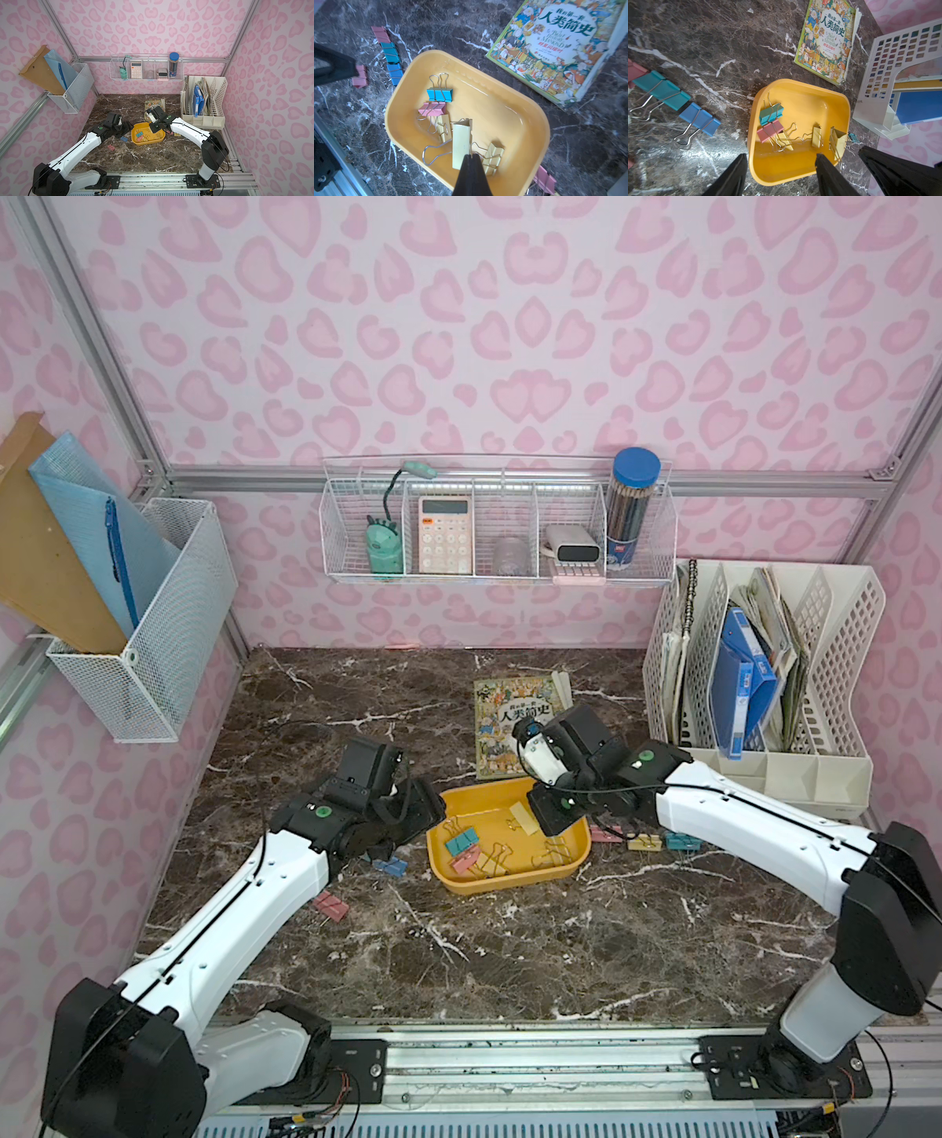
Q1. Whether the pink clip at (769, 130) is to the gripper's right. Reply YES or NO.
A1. NO.

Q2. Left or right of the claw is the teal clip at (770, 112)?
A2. left

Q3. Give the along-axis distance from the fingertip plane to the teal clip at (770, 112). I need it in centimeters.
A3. 11.7

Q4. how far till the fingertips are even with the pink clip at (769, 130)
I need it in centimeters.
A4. 10.7

